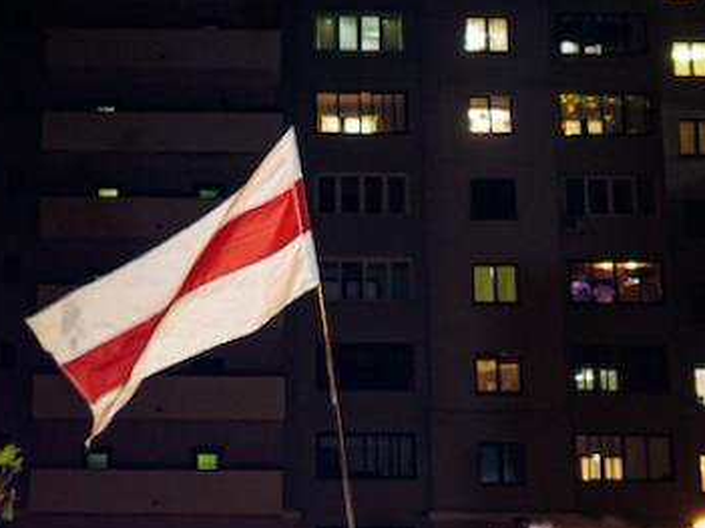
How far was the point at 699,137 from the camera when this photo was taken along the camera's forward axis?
165 ft

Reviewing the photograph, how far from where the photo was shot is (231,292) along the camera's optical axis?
1099 centimetres

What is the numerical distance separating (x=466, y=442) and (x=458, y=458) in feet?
1.95

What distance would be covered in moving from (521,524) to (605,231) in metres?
46.3

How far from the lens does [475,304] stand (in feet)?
156

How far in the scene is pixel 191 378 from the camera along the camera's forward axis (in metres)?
46.1

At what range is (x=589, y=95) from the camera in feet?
164

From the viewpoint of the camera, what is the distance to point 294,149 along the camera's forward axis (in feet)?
37.8

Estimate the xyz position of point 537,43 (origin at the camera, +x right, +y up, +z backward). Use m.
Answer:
(6.34, 7.60, -50.06)

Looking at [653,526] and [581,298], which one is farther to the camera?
[581,298]

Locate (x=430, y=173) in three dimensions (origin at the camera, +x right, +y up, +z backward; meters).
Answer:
(2.63, 3.04, -48.75)

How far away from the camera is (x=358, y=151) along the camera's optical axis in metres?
49.1

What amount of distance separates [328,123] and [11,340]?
13031 millimetres

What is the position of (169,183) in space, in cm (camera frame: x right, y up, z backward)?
(-638, 280, -5009)

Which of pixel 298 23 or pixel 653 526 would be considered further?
pixel 298 23

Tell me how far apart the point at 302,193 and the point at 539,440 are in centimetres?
3652

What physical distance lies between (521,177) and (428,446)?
31.5 feet

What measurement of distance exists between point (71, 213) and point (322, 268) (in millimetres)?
8596

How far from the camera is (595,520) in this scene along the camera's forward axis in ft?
10.4

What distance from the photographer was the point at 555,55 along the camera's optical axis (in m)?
50.4
